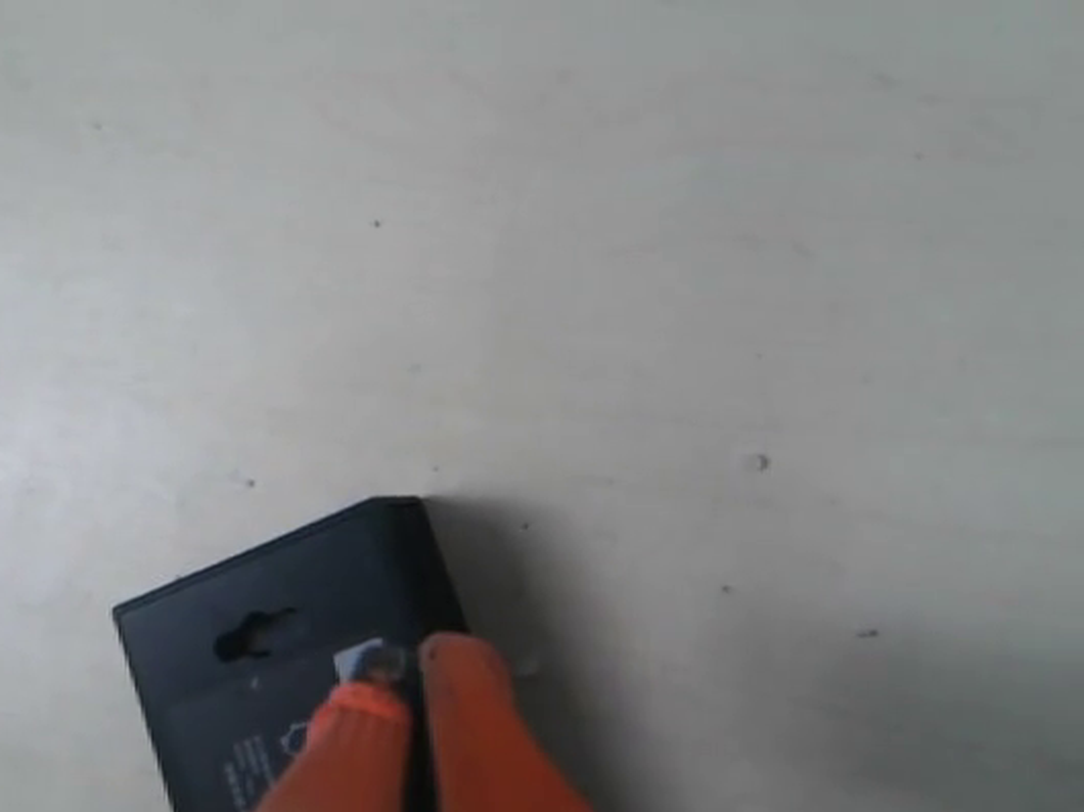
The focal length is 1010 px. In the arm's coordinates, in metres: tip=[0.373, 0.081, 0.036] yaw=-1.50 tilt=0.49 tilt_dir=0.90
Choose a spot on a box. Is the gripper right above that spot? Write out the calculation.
Box: at (268, 655)
Spot straight below the gripper: (535, 629)
Gap right in the image ~ -0.037 m
Gap up in the image ~ -0.002 m
Image right, in the arm's axes = (cos(yaw), sin(yaw)) = (cos(-1.50), sin(-1.50)) = (0.071, -0.997)
Image up, in the arm's axes = (-sin(yaw), cos(yaw)) = (0.997, 0.071)
Move = gap right * image right + gap up * image up = -0.037 * (0.071, -0.997) + (-0.002) * (0.997, 0.071) = (-0.005, 0.037) m
Goal = tip + move = (0.373, 0.081) + (-0.005, 0.037) = (0.368, 0.118) m
Length of the move = sqrt((-0.005)**2 + 0.037**2) = 0.037 m
Lined up (within 0.02 m)? 0.037 >= 0.02, so no
